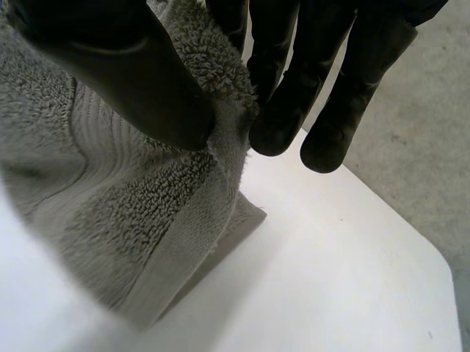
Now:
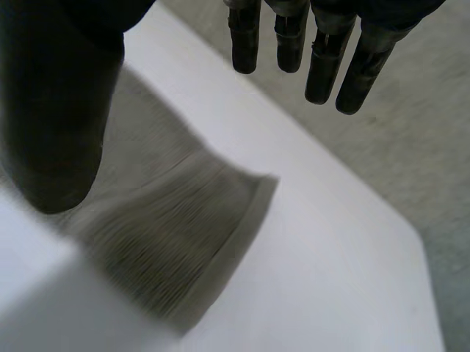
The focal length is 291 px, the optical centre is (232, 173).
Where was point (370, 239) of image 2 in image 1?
[386, 257]
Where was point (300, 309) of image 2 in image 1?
[296, 312]
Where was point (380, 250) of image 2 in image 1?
[396, 269]
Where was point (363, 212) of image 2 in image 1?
[382, 230]
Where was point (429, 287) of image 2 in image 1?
[456, 316]
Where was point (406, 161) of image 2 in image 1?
[431, 181]
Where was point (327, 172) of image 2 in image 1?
[345, 189]
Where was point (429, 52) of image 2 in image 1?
[451, 70]
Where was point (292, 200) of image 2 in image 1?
[301, 210]
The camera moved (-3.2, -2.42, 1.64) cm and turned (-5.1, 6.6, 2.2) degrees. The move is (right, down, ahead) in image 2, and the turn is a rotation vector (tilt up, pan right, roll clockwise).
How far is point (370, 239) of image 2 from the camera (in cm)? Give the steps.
In image 1: (386, 257)
Lens distortion: small
With the camera's turn undone = (386, 257) rotated by (5.1, -6.6, -2.2) degrees = (345, 221)
Parallax in x = 345 - 370 = -25 px
Pixels from centre = 345 - 232 = 113 px
Depth = (focal length * move right - pixels from centre * move ahead) / parallax = (291 * (-3.2) - 113 * 1.64) / (-25) = (-931.2 - 185.32) / (-25) = -1116.52 / (-25) = 44.7 cm
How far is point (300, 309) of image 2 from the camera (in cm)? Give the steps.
In image 1: (296, 312)
Lens distortion: small
With the camera's turn undone = (296, 312) rotated by (5.1, -6.6, -2.2) degrees = (264, 277)
Parallax in x = 264 - 300 = -36 px
Pixels from centre = 264 - 232 = 32 px
Depth = (focal length * move right - pixels from centre * move ahead) / parallax = (291 * (-3.2) - 32 * 1.64) / (-36) = (-931.2 - 52.48) / (-36) = -983.68 / (-36) = 27.3 cm
